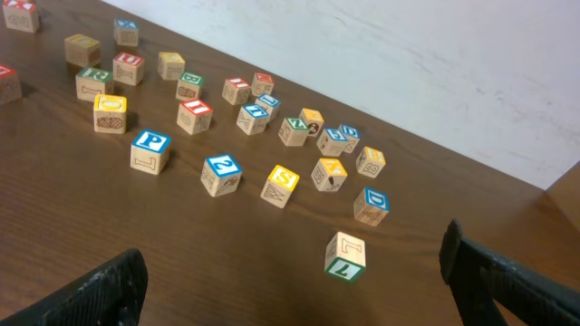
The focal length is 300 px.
is the yellow-faced cube seen at 283,179 more than 4.3 cm across
No.
Is the width of the pale-sided cube seen at 222,170 over 2 cm?
Yes.
